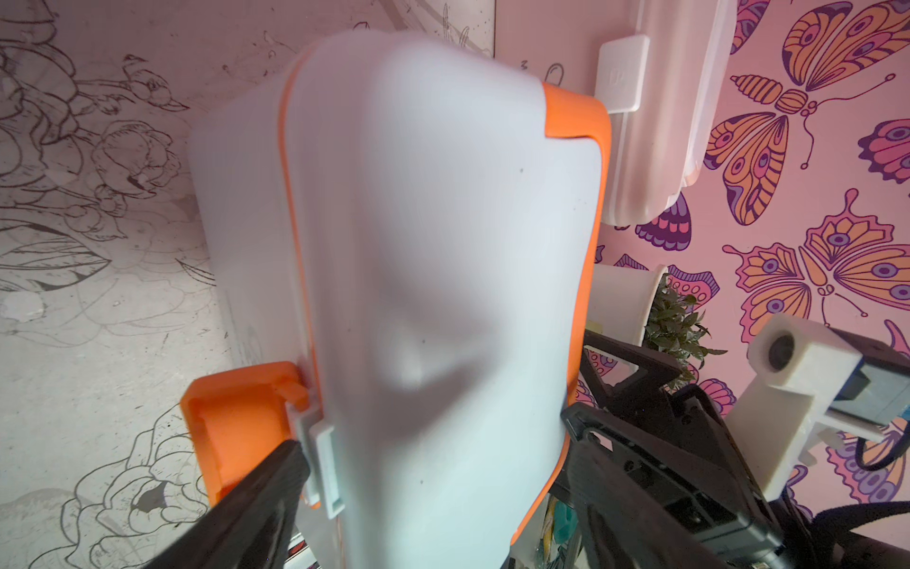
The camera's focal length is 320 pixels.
Input: How far is the orange latch @ (236, 424) from the fingertips, broken down into sideways, up-down and forward-back?
Output: Move 57mm to the left, 13mm up and 1mm forward.
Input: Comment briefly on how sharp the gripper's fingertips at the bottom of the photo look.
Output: Blurry and out of focus.
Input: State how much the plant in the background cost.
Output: Can't tell from the photo.
Input: Alignment to the lid @ (443, 246), two components please: lateral and vertical.
Output: 1mm to the right and 60mm up in the end effector's frame.
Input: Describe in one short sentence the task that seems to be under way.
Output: A gripper seems to be handling a white plastic box with orange trim, perhaps to open or close it.
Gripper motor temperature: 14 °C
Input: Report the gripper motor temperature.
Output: 14 °C
Input: How much more must the gripper move forward for its fingers to be level with the lid @ (443, 246)?
Output: 10mm in the pointing direction.
